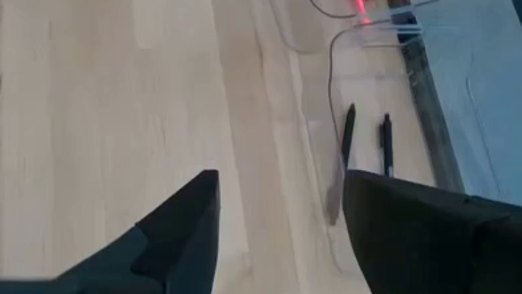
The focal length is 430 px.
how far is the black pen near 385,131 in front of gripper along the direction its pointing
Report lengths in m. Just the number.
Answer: 0.388
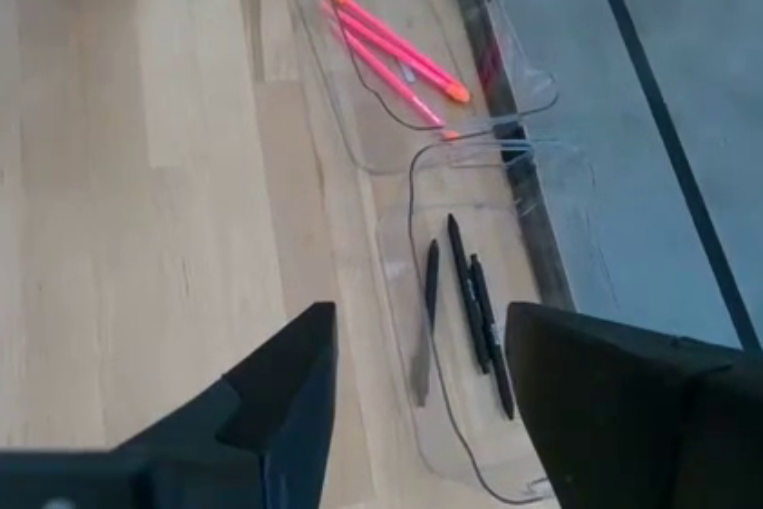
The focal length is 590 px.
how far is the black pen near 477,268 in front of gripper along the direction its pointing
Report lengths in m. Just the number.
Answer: 0.398
